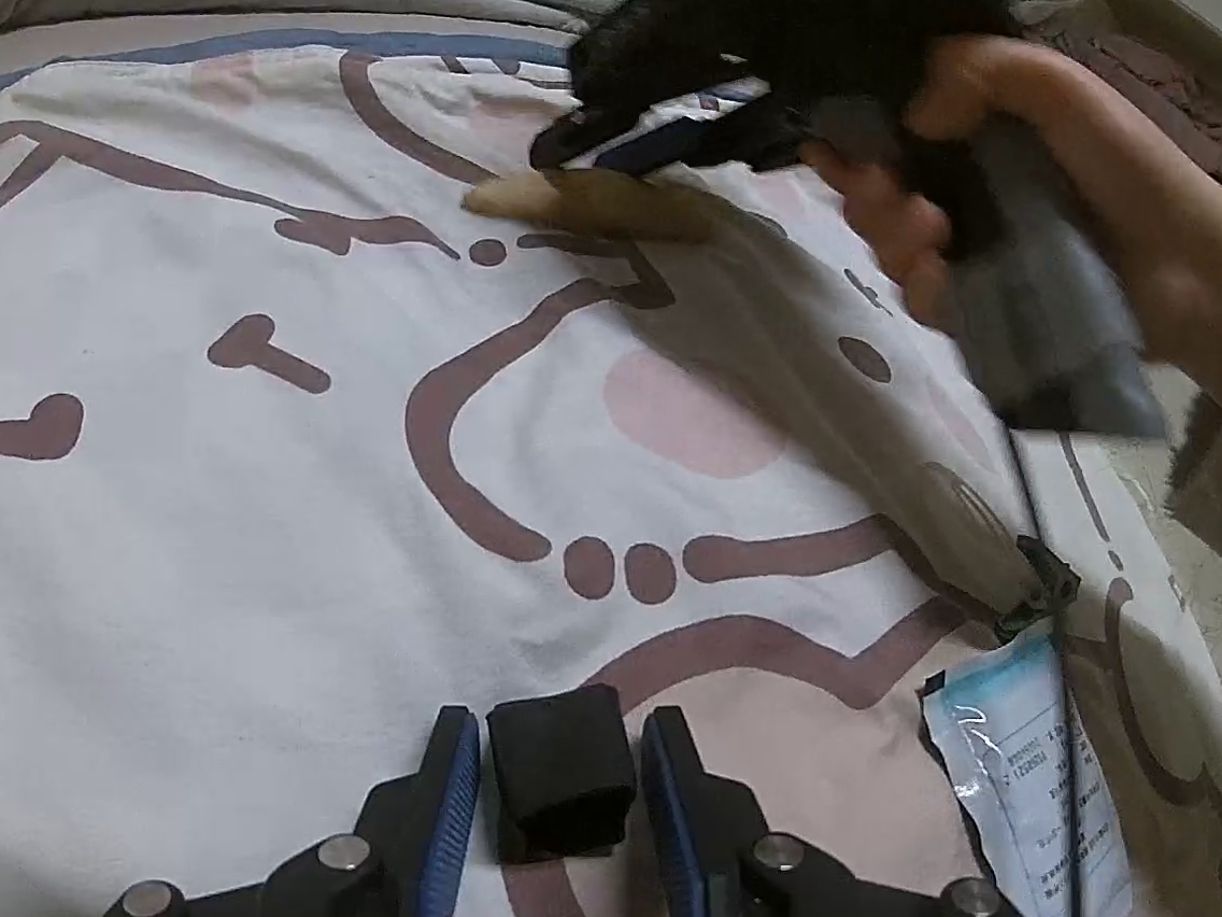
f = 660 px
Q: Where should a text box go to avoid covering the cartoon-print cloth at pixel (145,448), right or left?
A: right
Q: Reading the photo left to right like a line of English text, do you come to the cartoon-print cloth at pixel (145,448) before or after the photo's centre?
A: before
